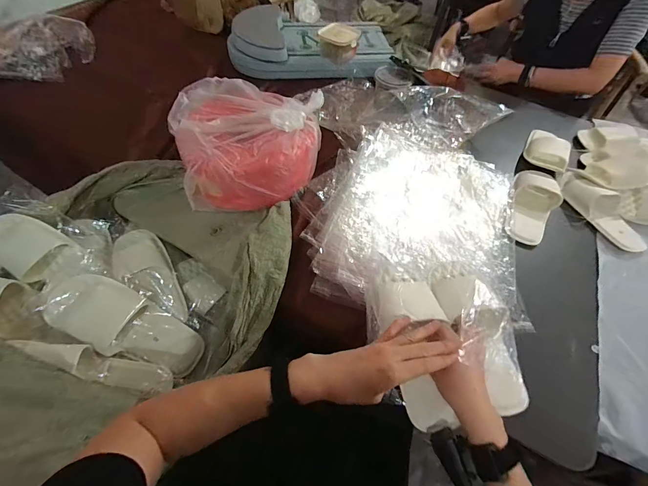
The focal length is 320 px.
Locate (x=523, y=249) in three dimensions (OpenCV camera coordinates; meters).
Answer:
(0.436, 0.013, 0.702)

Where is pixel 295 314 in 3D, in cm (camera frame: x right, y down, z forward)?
(-4.9, 12.6, 56.3)

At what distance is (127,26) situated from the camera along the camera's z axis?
111.7cm

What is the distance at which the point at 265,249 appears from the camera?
60.6 centimetres

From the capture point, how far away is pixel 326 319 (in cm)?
58.4

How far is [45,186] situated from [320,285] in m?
0.90

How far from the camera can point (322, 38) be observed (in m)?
0.92

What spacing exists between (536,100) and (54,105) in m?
1.64

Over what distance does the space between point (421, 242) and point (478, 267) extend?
11.2cm

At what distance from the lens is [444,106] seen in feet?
2.51

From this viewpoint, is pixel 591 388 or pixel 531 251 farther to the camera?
pixel 531 251

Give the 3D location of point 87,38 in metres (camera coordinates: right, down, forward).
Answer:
(-0.691, -0.595, 0.935)

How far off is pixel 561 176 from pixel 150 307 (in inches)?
37.70

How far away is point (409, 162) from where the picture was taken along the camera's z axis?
73.6cm

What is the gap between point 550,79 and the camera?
101.3 cm

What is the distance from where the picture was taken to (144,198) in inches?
27.19

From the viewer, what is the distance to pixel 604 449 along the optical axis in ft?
1.70

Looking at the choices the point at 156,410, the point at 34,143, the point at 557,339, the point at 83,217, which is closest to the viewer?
the point at 156,410

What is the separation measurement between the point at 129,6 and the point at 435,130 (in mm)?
1194

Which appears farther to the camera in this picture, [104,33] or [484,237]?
[104,33]

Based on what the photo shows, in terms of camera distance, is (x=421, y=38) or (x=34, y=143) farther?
(x=421, y=38)

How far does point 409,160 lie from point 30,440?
80.3 centimetres

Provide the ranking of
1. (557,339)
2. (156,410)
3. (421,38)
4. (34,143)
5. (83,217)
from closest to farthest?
(156,410) < (557,339) < (83,217) < (34,143) < (421,38)
